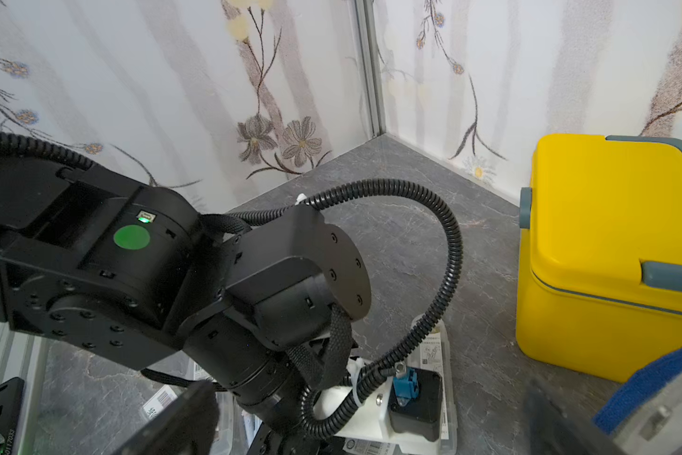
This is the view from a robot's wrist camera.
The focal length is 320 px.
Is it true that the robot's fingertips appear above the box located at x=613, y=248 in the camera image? no
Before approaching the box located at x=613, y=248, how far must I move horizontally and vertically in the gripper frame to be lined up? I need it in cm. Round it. right: 21, then down: 5
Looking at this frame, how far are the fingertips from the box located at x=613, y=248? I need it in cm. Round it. 28
